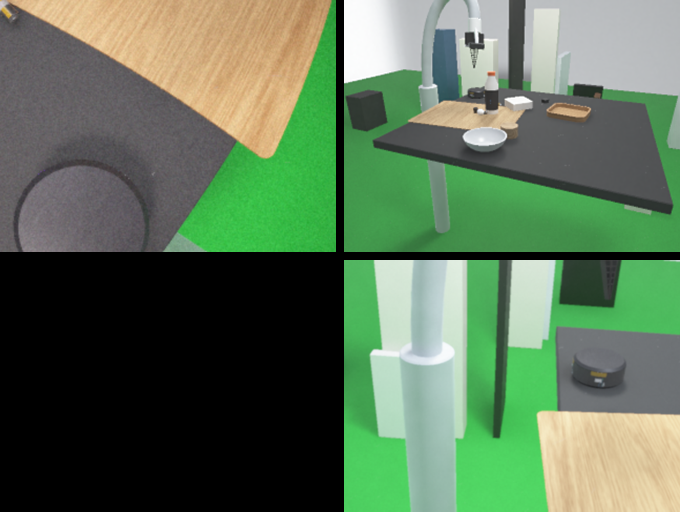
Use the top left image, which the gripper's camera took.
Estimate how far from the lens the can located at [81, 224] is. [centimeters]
Its depth is about 17.4 cm.
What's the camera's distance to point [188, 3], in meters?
0.249 m from the camera.
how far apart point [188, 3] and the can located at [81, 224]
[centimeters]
Somewhere around 18.9 cm.
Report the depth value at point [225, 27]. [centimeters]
It's roughly 25.6 cm from the lens.
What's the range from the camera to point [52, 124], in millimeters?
It's about 210 mm away.
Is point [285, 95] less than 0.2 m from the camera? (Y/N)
N
